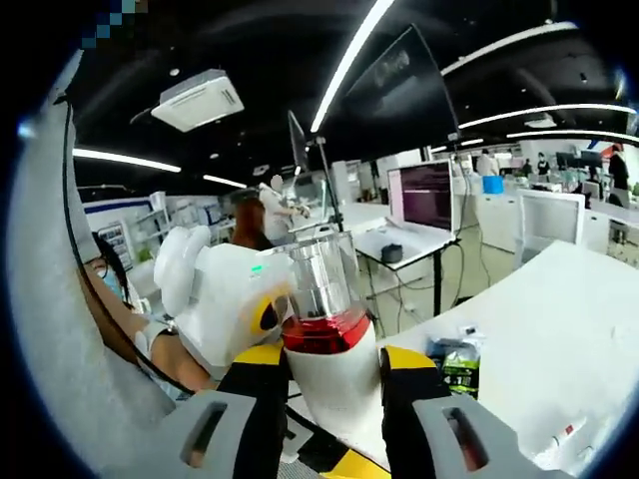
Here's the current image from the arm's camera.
(1) What depth does the camera see the green-and-black pouch at <461, 367> at?
Solution: Approx. 0.29 m.
(2) Is it the case that the white bottle at <324, 344> lies farther from the camera than the monitor at <424, 195>?
Solution: No.
(3) Say the depth of the surface at <391, 293>.
Solution: Approx. 2.02 m.
